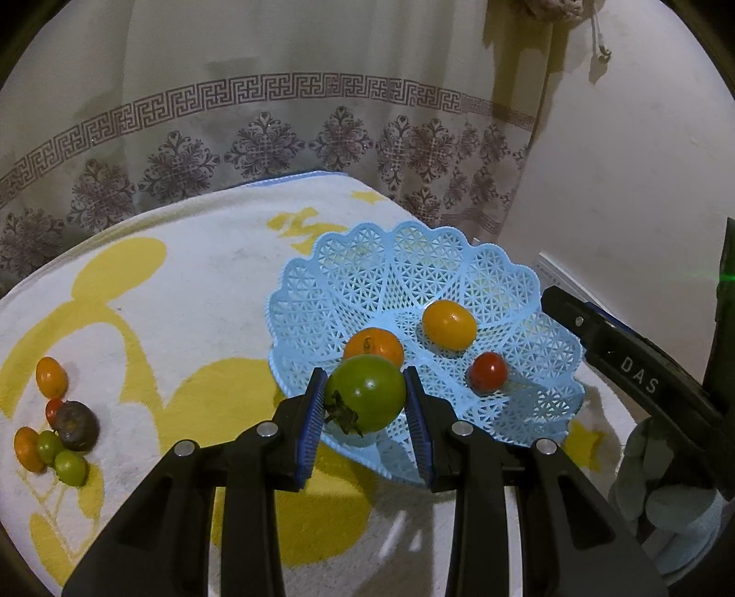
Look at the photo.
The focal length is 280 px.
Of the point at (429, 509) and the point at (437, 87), the point at (429, 509) is lower.
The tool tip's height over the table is 2 in.
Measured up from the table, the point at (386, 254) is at 1 in.
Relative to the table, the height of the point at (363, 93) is 5 in.
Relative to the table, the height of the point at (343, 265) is 1 in.
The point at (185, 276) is 0 in above the table.
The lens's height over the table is 7 in.
